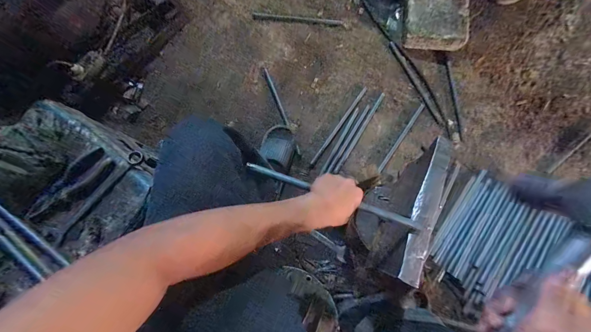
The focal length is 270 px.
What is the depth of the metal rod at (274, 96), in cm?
94.0
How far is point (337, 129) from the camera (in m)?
0.911
